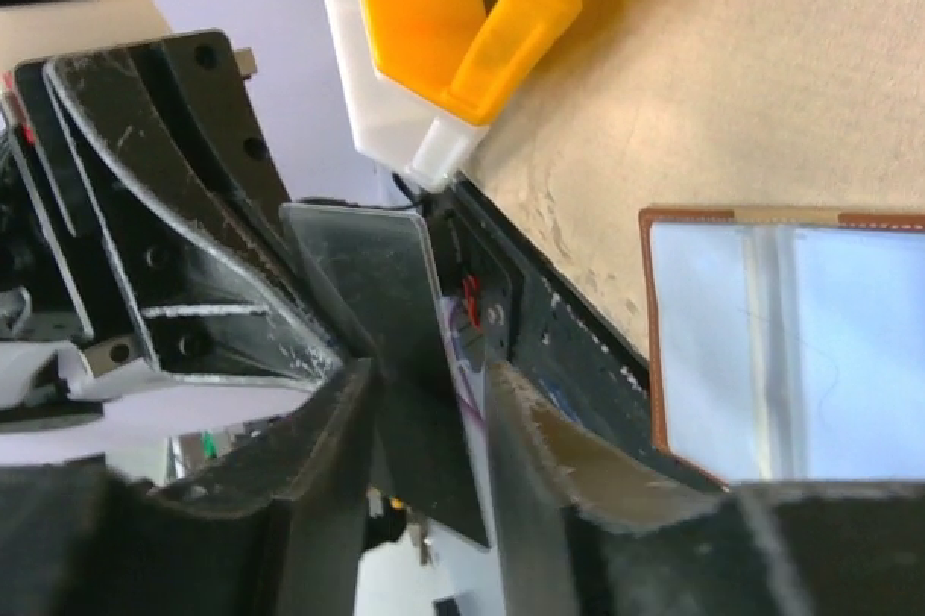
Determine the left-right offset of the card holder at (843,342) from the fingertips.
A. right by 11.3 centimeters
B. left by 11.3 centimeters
A

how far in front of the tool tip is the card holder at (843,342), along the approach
2.3 centimeters

